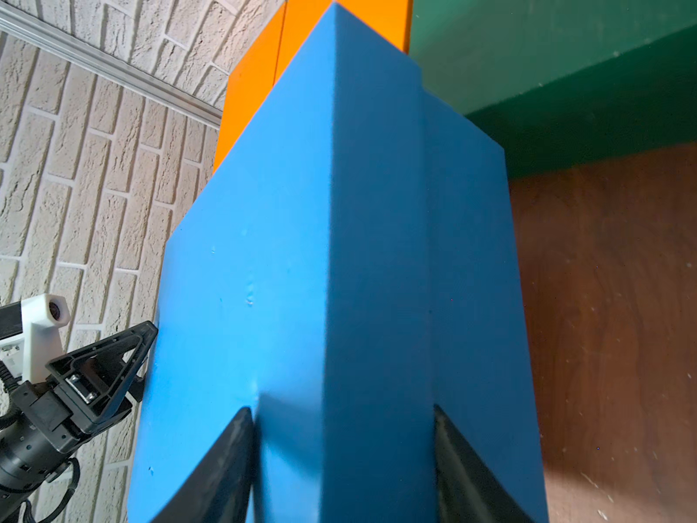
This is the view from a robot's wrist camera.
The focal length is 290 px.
Guess how far the surface at column 566, row 487 is from the lens. I need it in metres. Roughly is fine. Just the number. 0.21
What's the camera-distance offset of the surface at column 511, row 59 beyond the surface at column 330, row 281 (metres)? Roughly is fine. Just the number. 0.10
How far back from the lens is the surface at column 147, row 138 (metres)? Roughly is fine. Just the number. 0.69
What's the depth to the surface at column 420, row 489 (metres)? Roughly is fine. Just the number. 0.08
